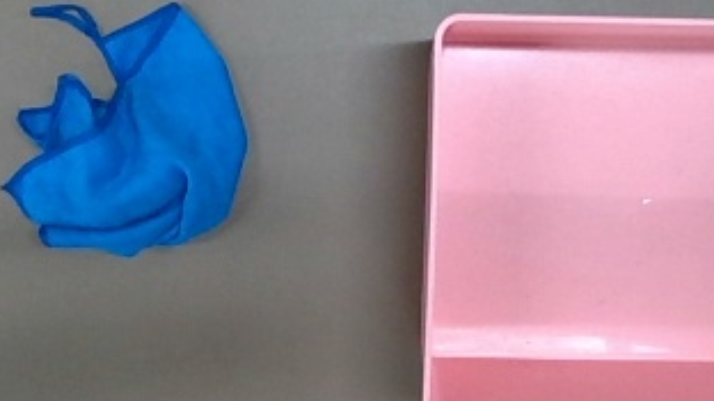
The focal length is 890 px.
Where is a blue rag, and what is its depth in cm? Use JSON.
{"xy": [136, 173], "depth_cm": 56.2}
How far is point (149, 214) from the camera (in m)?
0.578
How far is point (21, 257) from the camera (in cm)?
62.2
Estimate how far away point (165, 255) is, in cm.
61.9
